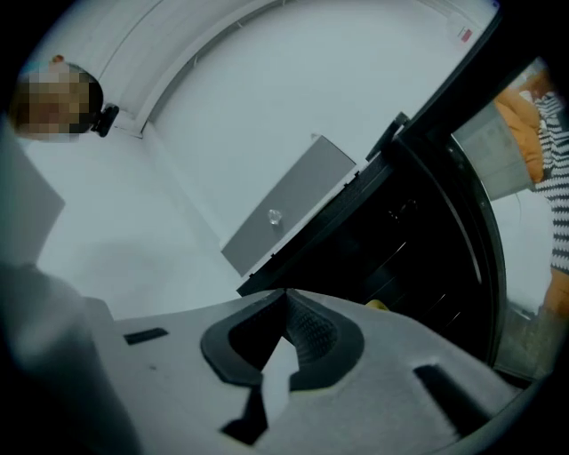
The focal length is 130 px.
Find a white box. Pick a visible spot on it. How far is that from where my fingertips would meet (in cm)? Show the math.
Where the fingertips would meet: at (277, 289), depth ≈ 10.7 cm
White box: at (289, 209), depth ≈ 17.8 cm
Forward = object depth - fingertip depth = 17.8 - 10.7 = 7.1 cm
Right of the fingertips ≈ 1.1 cm
Down from the fingertips ≈ -7.6 cm
Straight-line distance = √(forward² + right² + down²) = √(7.1² + 1.1² + (-7.6)²) = 10.5 cm
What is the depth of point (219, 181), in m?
0.613
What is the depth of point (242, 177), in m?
0.581
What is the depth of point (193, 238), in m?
0.640
